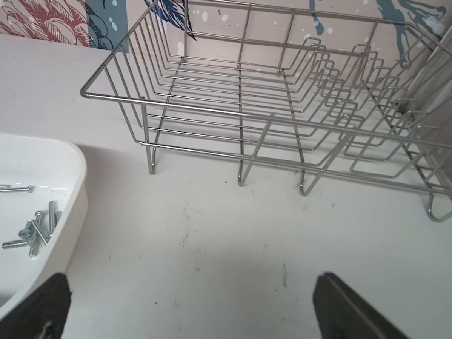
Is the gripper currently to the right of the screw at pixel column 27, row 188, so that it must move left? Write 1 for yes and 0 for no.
1

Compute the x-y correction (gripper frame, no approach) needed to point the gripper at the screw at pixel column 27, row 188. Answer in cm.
Shift 18.8 centimetres to the left and 8.7 centimetres down.

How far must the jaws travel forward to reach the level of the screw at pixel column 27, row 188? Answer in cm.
17.2 centimetres or so.

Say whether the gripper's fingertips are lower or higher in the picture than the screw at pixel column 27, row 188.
In the picture, the gripper's fingertips appear lower than the screw at pixel column 27, row 188.

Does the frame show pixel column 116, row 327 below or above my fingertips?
Pixel column 116, row 327 appears below the fingertips in the frame.

